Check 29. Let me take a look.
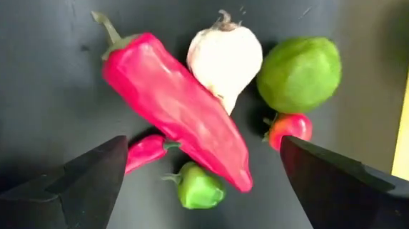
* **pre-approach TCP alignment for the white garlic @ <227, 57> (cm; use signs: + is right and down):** (1.0, -3.8)
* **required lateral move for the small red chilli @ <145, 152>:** left
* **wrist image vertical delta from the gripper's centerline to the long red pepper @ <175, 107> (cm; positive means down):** -1.1
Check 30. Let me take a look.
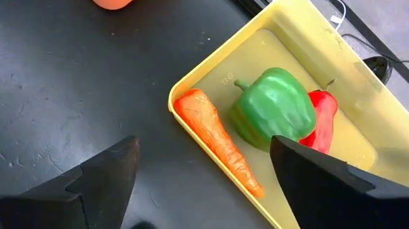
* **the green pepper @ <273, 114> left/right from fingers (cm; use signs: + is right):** 6.8
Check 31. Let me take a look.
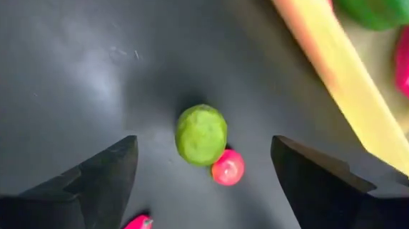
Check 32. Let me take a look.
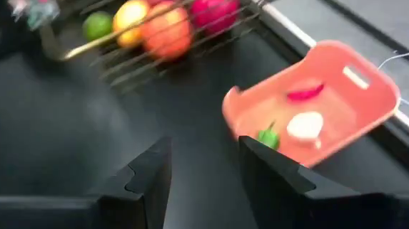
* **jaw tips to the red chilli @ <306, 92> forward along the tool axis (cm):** 17.9
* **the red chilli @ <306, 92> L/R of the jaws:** right
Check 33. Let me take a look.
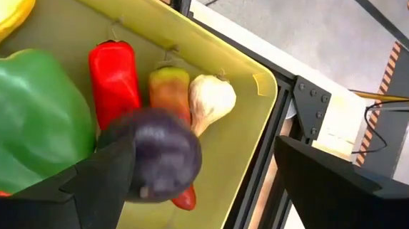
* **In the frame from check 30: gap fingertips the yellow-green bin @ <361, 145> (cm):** 28.7
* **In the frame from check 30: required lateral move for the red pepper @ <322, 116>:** right
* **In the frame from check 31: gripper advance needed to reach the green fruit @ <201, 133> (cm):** 7.0
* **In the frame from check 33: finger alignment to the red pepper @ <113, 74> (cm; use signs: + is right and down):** (-6.4, -2.0)
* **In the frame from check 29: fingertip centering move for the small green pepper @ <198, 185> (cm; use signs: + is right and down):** (-0.4, 4.7)
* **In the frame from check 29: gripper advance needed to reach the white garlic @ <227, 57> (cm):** 3.1
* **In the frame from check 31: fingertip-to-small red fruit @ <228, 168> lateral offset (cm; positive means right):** 2.4
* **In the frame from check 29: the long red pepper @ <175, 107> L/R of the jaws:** left
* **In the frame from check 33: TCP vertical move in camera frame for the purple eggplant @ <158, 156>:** down
